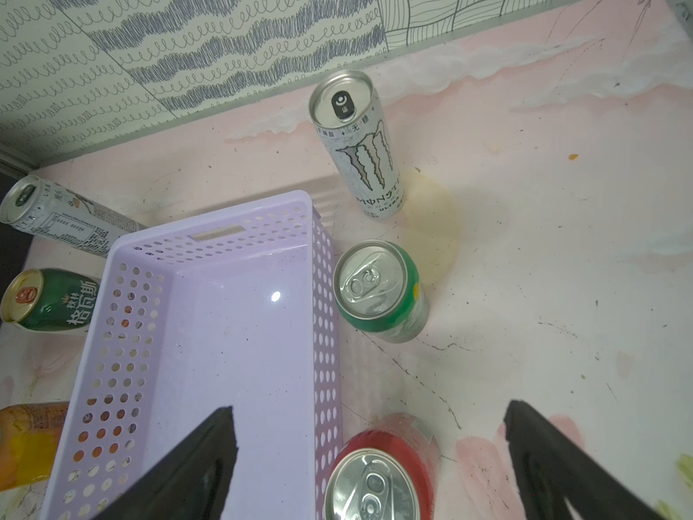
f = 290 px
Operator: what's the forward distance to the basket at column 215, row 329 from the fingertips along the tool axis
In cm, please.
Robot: 21.9 centimeters
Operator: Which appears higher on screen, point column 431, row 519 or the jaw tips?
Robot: the jaw tips
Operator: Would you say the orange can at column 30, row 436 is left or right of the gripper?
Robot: left
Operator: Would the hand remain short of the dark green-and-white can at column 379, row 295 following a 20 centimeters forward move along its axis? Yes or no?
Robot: no
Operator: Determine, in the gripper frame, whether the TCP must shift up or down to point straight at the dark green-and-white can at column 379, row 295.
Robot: down
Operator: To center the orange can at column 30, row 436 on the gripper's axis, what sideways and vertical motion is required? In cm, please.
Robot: left 31.6 centimeters, down 17.4 centimeters
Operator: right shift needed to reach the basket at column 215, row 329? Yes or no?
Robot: no
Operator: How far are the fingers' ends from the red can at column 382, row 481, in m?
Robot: 0.097 meters
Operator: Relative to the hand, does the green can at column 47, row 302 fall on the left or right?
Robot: left
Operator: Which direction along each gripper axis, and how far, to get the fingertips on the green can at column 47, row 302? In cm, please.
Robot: left 33.5 centimeters, down 8.8 centimeters, forward 18.3 centimeters
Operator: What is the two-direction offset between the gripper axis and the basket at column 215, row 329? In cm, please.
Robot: left 19.2 centimeters, down 15.0 centimeters
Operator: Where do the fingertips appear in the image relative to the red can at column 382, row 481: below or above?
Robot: above
